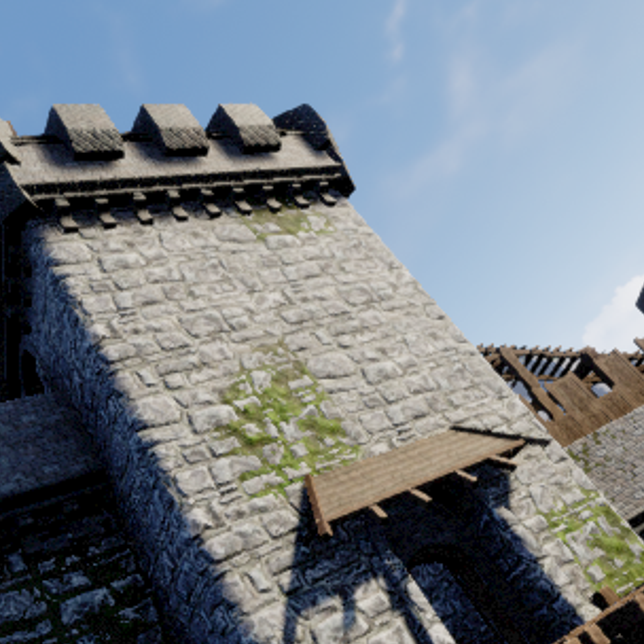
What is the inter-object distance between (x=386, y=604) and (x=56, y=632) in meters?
6.54

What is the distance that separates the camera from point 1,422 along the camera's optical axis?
48.7 ft

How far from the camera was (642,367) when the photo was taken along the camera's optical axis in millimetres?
23743

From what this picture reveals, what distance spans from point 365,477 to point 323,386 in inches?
109

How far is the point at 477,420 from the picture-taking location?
16.5 metres

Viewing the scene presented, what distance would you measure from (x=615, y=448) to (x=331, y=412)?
963cm

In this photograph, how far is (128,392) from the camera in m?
13.6

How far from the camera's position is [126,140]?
1918 centimetres

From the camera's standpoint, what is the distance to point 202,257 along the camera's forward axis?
17498mm

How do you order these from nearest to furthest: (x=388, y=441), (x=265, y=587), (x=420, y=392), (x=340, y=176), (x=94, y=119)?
1. (x=265, y=587)
2. (x=388, y=441)
3. (x=420, y=392)
4. (x=94, y=119)
5. (x=340, y=176)

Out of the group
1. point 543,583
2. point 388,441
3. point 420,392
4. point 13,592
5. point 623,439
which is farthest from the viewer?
point 623,439

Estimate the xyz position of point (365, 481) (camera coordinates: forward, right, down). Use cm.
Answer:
(1343, 83, 327)

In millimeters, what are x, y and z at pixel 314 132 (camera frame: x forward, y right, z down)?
(22689, -359, -5827)

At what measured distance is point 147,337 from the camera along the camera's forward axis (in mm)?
14848

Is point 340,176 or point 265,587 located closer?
point 265,587

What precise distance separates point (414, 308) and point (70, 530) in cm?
1057

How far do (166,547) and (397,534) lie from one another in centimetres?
494

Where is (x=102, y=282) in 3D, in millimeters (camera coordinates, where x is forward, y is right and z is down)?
(15628, -5123, -834)

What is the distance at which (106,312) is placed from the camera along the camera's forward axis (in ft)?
49.2

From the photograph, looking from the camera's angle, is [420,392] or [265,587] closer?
[265,587]

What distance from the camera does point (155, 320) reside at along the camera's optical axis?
15.3m

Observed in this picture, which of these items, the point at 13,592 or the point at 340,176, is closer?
the point at 13,592

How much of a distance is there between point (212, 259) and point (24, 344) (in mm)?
5956
